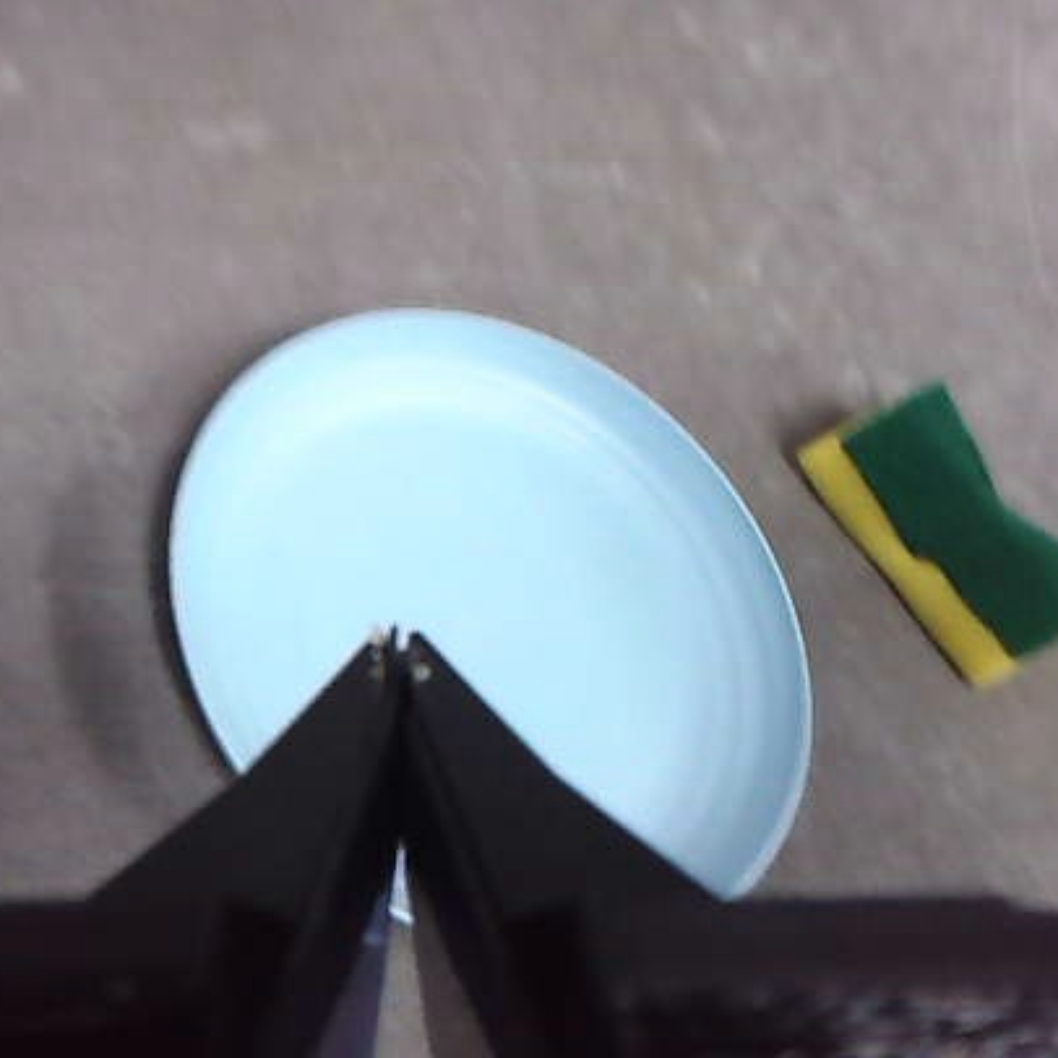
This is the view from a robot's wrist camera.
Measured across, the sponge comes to 50 mm.
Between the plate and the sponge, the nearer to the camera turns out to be the plate.
